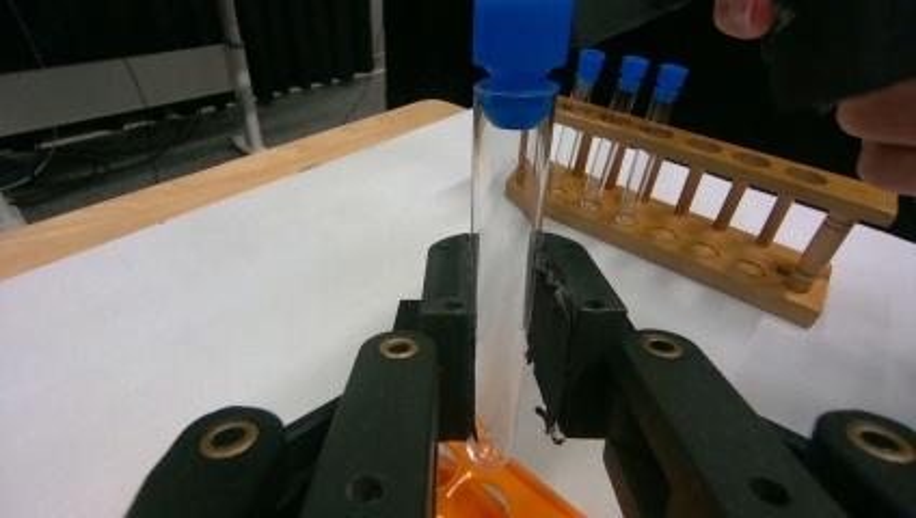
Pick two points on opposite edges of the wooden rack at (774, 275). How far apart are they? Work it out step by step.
True span: about 9.0 cm
Opposite edges: (687, 275), (731, 144)
Apparent span = sqrt((731 - 687)^2 + (275 - 144)^2) = 138 px
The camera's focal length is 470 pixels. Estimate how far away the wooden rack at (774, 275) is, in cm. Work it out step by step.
Depth = focal length * true span / apparent span = 470 * 9.0 / 138 = 30.7 cm
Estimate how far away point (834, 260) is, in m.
0.359
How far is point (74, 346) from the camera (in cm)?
24.7
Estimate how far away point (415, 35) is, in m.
1.349
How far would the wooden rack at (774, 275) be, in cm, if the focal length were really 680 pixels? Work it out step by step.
Depth = focal length * true span / apparent span = 680 * 9.0 / 138 = 44.3 cm
